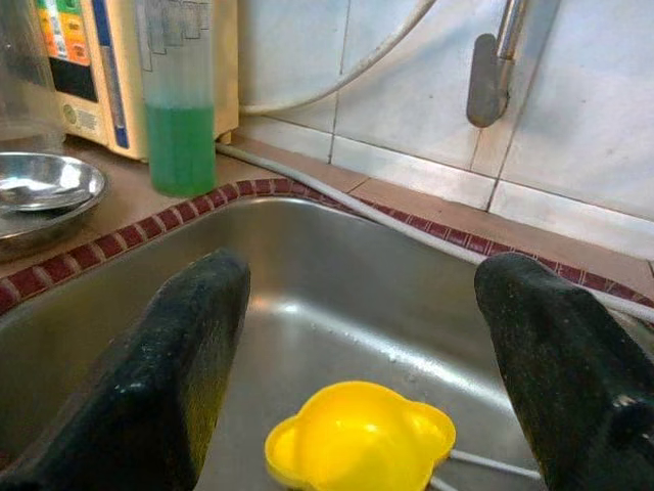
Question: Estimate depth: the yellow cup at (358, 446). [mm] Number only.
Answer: 339

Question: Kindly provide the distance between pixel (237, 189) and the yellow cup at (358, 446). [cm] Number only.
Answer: 26

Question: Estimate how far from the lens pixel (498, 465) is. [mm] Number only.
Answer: 339

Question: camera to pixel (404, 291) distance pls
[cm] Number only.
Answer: 40

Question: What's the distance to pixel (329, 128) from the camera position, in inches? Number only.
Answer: 19

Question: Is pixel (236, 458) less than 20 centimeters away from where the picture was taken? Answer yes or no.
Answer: No

